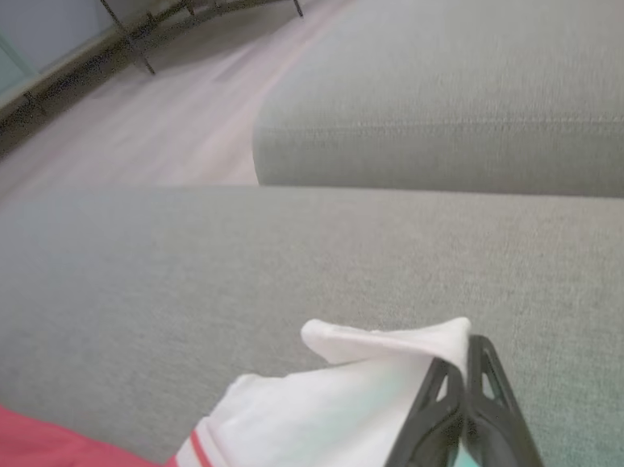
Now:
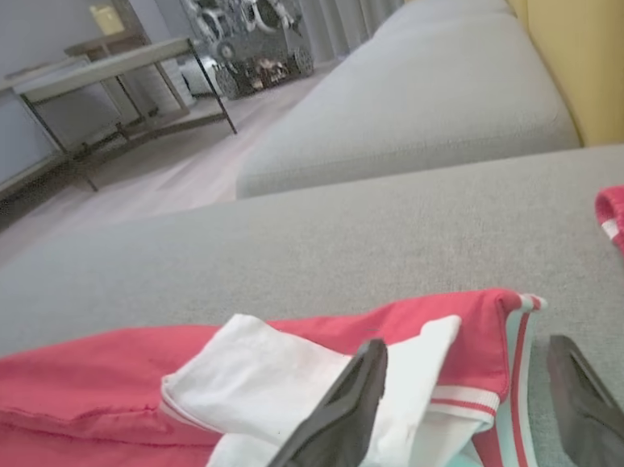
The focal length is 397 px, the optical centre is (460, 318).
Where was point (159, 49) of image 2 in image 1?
out of view
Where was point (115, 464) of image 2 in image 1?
out of view
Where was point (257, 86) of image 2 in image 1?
out of view
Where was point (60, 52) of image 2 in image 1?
out of view
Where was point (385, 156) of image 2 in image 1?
[447, 131]
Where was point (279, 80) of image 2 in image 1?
out of view
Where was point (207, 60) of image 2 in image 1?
out of view
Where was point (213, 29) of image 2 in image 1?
out of view
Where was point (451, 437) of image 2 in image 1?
out of view
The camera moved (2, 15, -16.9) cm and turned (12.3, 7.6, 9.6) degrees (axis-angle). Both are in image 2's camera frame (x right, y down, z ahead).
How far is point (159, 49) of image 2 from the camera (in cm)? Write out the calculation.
In image 1: out of view, so can't triangulate
Depth by eye ≈ 175.6 cm
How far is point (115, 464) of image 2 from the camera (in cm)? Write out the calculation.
In image 1: out of view, so can't triangulate
Depth by eye ≈ 19.8 cm
